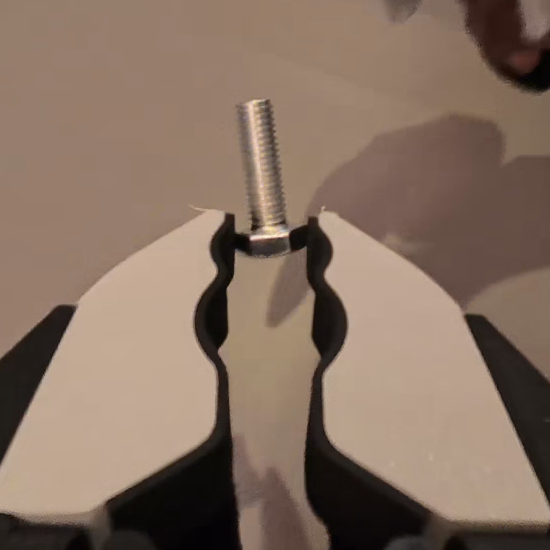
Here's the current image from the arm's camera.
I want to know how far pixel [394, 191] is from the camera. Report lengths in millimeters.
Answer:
342 mm
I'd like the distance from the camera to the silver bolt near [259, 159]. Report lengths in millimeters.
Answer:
129 mm
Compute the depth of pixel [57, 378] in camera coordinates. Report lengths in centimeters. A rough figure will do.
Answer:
8 cm
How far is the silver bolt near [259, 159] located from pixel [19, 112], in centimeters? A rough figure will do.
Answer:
29 cm
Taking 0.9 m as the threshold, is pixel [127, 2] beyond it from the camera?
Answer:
nope
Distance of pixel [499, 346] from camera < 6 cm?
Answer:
nope
